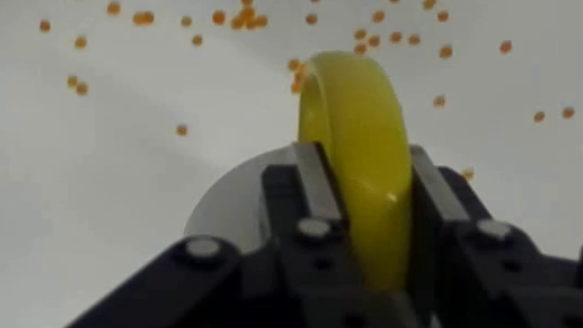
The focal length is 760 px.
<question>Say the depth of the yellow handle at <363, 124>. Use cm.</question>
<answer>16.1 cm.</answer>
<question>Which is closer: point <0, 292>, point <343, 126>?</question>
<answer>Point <343, 126>.</answer>
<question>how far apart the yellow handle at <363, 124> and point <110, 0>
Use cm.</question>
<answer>13.9 cm.</answer>
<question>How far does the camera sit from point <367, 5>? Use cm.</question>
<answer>28.0 cm.</answer>
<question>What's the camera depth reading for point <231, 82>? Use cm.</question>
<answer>28.8 cm.</answer>
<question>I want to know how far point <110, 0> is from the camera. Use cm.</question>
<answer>26.4 cm.</answer>
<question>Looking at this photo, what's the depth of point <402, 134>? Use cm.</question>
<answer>16.3 cm.</answer>
